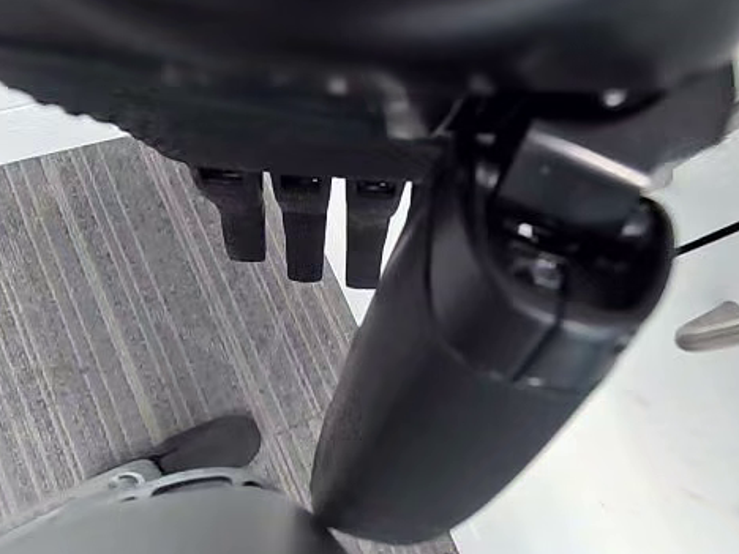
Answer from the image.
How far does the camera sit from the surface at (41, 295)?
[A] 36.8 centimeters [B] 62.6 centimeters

B

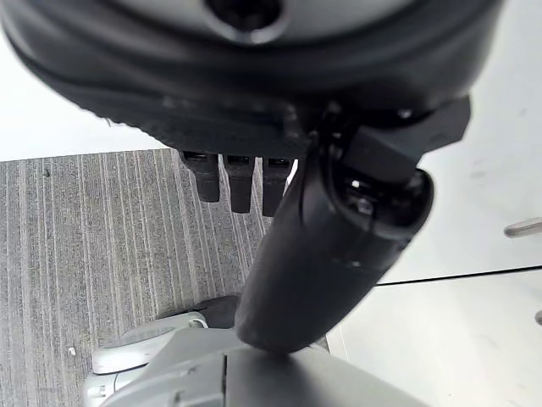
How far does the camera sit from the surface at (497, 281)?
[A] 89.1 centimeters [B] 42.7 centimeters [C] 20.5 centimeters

C

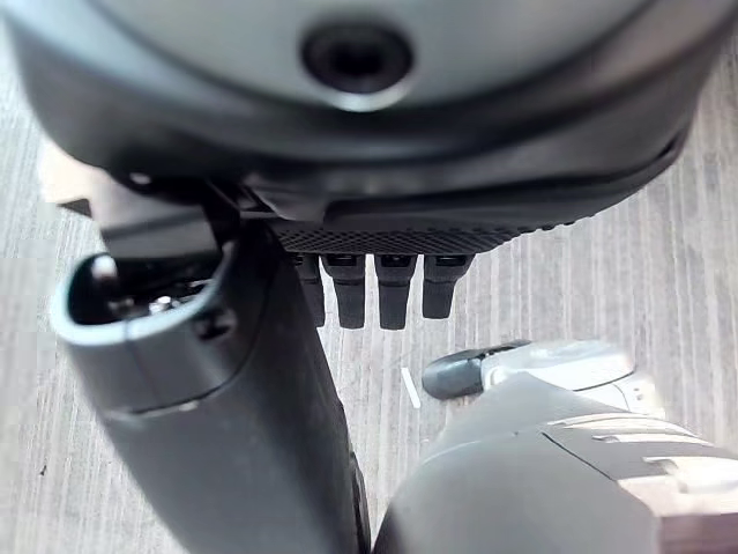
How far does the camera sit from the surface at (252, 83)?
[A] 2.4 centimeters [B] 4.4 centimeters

B

